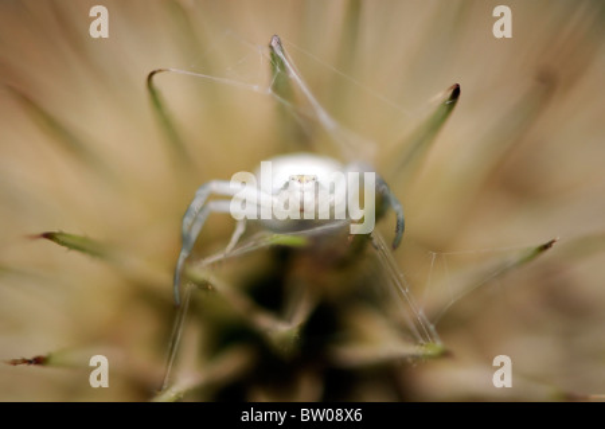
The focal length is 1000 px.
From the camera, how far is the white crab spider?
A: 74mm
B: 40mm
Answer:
A
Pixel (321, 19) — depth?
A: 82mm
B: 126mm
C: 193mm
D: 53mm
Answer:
A
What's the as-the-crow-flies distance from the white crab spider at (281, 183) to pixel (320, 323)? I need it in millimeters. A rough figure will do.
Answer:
11mm
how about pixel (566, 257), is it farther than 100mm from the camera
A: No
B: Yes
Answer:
A
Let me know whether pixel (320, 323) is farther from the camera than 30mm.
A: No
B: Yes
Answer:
B
